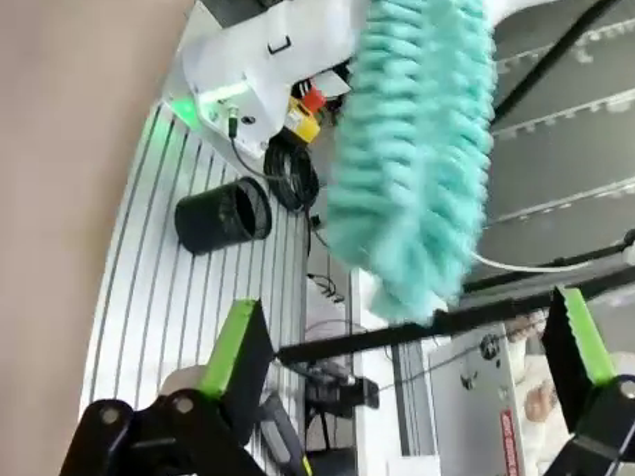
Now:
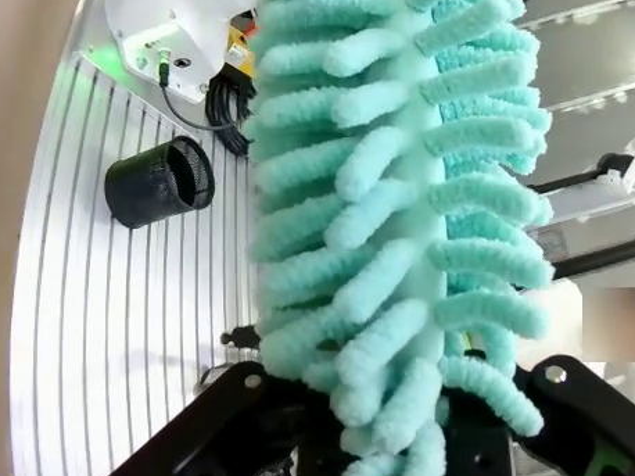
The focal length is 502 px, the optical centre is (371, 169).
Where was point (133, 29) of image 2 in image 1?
[209, 86]
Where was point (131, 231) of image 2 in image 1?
[193, 256]
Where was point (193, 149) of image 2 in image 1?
[255, 189]
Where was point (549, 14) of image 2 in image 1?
[584, 102]
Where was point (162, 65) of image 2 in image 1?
[232, 120]
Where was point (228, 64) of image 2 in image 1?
[285, 127]
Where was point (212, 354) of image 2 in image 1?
hidden
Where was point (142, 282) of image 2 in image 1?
[199, 303]
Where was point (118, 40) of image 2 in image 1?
[194, 94]
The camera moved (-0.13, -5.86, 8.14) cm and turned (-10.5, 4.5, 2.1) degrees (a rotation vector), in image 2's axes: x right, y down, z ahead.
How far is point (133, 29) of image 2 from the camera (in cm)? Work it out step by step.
Match in image 1: (209, 86)
Lens distortion: too large to triangulate
Depth by eye ≈ 54.6 cm
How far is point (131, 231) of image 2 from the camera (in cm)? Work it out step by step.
Match in image 1: (193, 256)
Lens distortion: too large to triangulate
Depth by eye ≈ 52.9 cm
